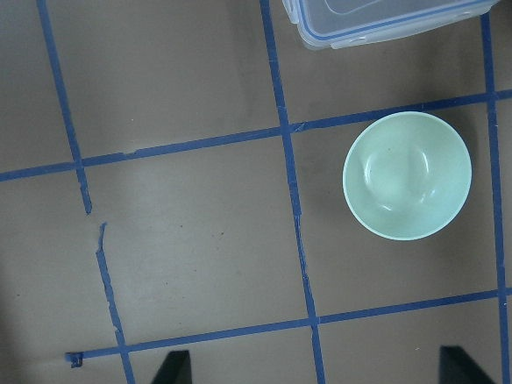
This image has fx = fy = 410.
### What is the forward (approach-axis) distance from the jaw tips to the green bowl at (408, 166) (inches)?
roughly 12.9 in

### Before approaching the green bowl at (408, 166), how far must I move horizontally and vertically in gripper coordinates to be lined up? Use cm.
13.4 cm to the right; 7.4 cm up

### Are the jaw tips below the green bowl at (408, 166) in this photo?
yes

